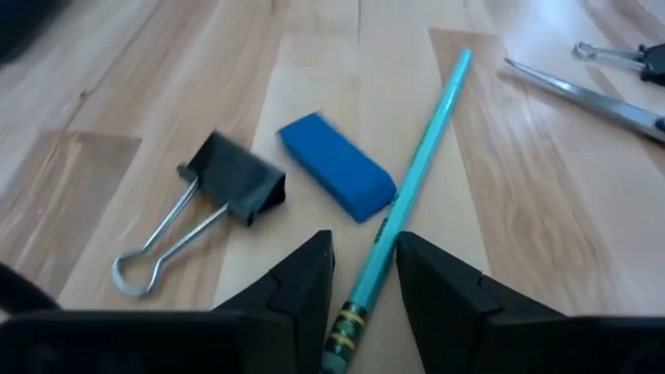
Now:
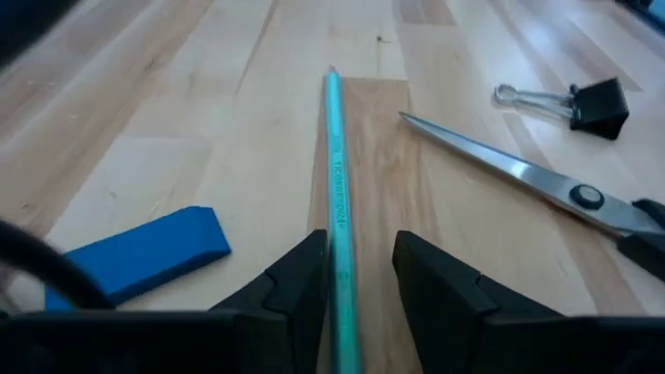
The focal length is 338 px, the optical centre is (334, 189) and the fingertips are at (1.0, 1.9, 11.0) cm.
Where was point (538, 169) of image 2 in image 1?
[624, 105]
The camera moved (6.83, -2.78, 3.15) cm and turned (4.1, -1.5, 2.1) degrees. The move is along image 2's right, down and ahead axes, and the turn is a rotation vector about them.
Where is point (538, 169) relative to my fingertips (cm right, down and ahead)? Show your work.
In image 1: (624, 105)
Lens distortion: small
Corrected for the turn = (624, 105) rotated by (-4.1, 1.5, -2.1) degrees = (632, 118)
Parallax in x = 632 - 538 = 94 px
Pixels from centre = 632 - 334 = 298 px
Depth = (focal length × move right - pixels from centre × move ahead) / parallax = (338 × 6.83 - 298 × 3.15) / 94 = (2308.54 - 938.7) / 94 = 1369.84 / 94 = 14.6 cm
Right of the camera = (x - centre x) × depth / focal length = (538 - 334) × 14.6 / 338 = 8.8 cm
Down from the camera = (y - centre y) × depth / focal length = (169 - 189) × 14.6 / 338 = -0.9 cm
From the fingertips = (right, down, depth) - fingertips = (8.8, -0.9, 14.6) - (1.0, 1.9, 11.0) = (7.8, -2.8, 3.6) cm
If I closed now, would that point be between the fingertips? no
